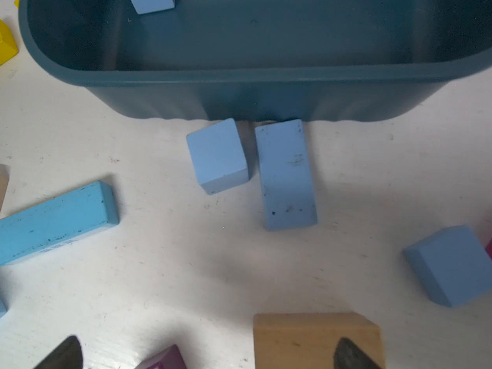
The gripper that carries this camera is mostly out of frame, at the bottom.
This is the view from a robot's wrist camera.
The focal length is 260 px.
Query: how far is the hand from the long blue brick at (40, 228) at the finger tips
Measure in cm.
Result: 14.3 centimeters
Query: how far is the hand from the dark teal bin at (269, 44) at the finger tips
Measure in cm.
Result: 18.2 centimeters
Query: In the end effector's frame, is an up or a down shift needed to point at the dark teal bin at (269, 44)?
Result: up
